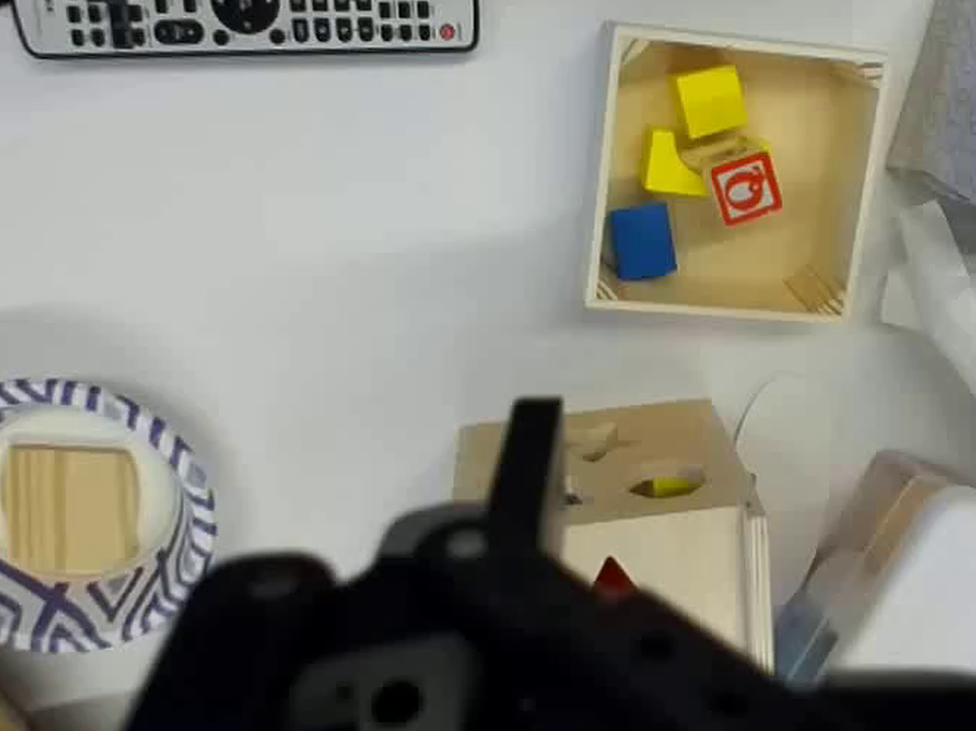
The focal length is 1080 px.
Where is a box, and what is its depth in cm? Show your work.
Location: (816, 165)
Edges: (718, 315), (750, 40)
Apparent span = √((750 − 718)² + (315 − 40)²) = 277 px
Actual span ≈ 14.1 cm
Depth = focal length × actual span ÷ apparent span = 1080 × 14.1 ÷ 277 = 55.0 cm
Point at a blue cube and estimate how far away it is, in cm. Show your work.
Location: (642, 239)
Edges: (633, 206), (645, 281)
Apparent span = √((645 − 633)² + (281 − 206)²) = 76 px
Actual span ≈ 3.8 cm
Depth = focal length × actual span ÷ apparent span = 1080 × 3.8 ÷ 76 = 54.0 cm
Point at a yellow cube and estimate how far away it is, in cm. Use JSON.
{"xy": [708, 102], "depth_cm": 50.4}
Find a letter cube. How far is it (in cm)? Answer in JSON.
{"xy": [746, 190], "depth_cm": 50.0}
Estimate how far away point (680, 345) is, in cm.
58.8
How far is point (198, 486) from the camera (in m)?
0.549
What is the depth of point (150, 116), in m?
0.517
